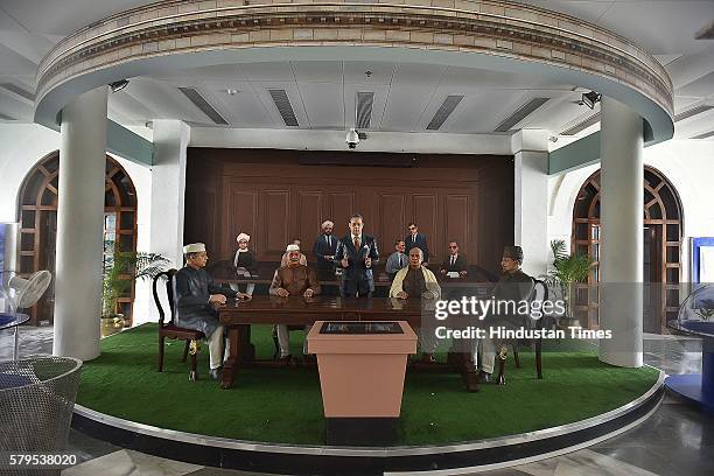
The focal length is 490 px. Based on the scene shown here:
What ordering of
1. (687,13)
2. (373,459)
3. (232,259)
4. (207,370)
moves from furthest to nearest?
(232,259)
(207,370)
(687,13)
(373,459)

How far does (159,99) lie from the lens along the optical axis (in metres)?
7.24

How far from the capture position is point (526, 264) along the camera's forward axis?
350 inches

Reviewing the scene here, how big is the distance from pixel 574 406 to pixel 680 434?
776mm

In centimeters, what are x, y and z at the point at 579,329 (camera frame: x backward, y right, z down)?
(-568, 259, 107)

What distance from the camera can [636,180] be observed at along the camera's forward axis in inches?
229

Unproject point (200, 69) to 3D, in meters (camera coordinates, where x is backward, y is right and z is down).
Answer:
(-5.97, -1.92, -2.06)

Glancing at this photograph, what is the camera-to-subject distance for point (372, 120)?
27.6ft

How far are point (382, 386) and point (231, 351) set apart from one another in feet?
6.14

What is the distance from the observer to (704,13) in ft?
13.8

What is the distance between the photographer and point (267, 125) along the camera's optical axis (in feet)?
28.8

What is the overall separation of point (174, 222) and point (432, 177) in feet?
15.6

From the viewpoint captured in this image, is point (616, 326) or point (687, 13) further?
point (616, 326)

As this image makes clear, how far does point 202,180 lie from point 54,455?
7.39m

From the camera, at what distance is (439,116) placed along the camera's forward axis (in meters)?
8.01

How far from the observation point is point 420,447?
126 inches

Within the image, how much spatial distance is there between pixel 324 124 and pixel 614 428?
6476mm

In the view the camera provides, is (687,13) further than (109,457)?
Yes

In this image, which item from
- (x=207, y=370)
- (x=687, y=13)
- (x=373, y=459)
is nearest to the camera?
(x=373, y=459)

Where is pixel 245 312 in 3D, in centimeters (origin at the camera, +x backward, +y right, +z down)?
(-432, -99, 66)

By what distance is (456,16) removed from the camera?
3979mm

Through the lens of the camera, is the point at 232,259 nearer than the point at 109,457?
No

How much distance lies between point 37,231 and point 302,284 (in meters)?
5.69
